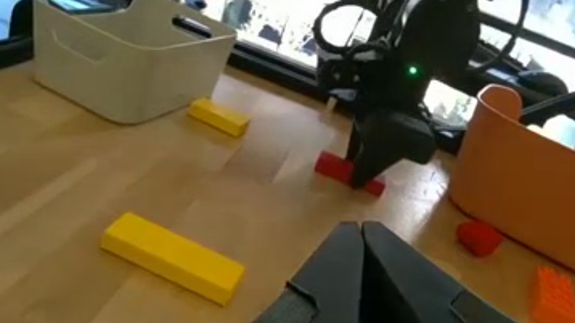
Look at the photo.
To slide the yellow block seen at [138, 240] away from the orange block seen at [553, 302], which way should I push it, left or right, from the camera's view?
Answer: left
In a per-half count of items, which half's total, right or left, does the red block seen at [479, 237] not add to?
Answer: left
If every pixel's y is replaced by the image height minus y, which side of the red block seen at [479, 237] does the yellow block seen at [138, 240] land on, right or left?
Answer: left
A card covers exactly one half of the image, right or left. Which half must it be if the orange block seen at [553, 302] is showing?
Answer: left
